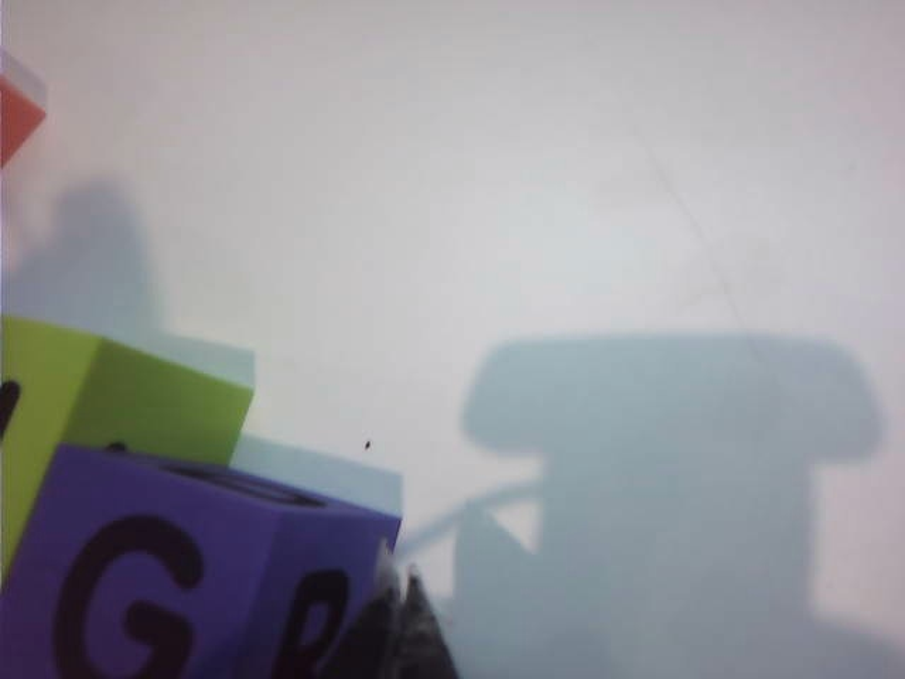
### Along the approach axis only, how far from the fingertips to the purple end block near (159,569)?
In the pointing direction, the distance still to close between the jaws and the purple end block near (159,569) is 0.007 m.

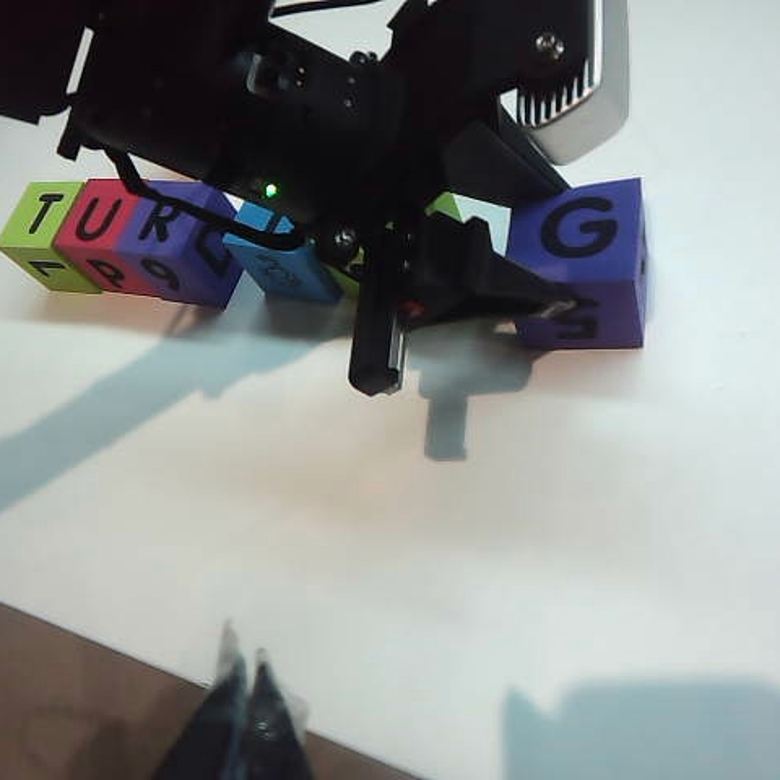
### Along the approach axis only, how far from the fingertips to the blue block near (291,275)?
In the pointing direction, the distance still to close between the jaws and the blue block near (291,275) is 0.296 m.

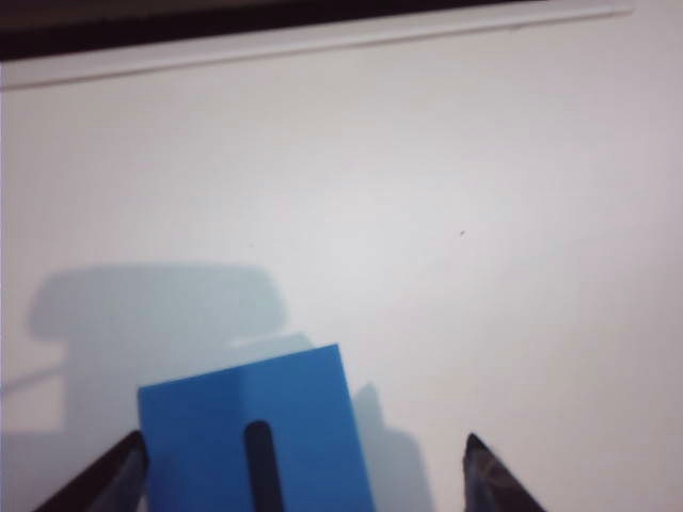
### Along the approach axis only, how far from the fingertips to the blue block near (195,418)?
In the pointing direction, the distance still to close between the jaws and the blue block near (195,418) is 0.018 m.

